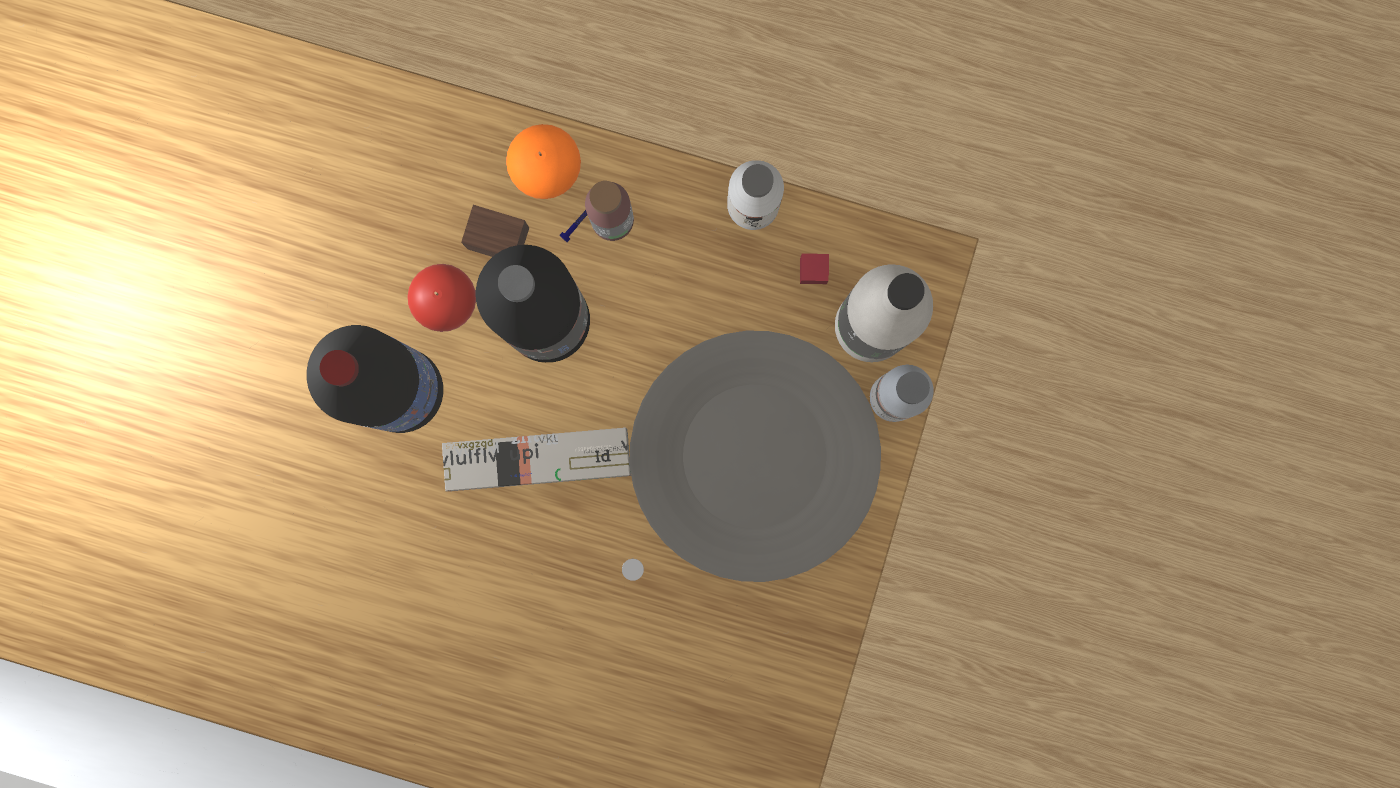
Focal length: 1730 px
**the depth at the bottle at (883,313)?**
about 154 centimetres

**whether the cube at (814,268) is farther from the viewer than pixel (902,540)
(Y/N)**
N

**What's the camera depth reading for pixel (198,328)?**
about 177 centimetres

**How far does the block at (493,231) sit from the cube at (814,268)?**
about 33 centimetres

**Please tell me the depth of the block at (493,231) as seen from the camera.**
about 173 centimetres

